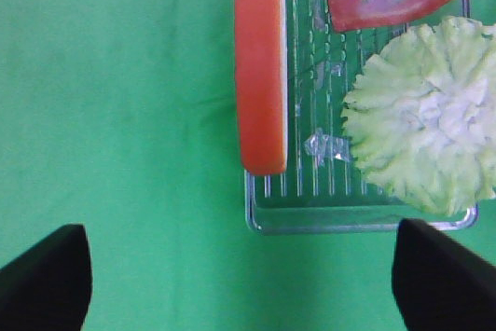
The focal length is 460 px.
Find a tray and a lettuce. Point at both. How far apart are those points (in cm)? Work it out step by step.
Tray: pixel (323, 196), depth ≈ 31.1 cm
Lettuce: pixel (442, 116), depth ≈ 27.7 cm
Offset in the image plane ≈ 8.3 cm
Depth offset = 31.1 - 27.7 = 3.4 cm
Straight-line distance = √(offset in the image plane² + depth offset²) = √(8.3² + 3.4²) = 9.0 cm
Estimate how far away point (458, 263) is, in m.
0.094
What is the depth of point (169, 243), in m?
0.304
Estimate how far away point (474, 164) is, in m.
0.264
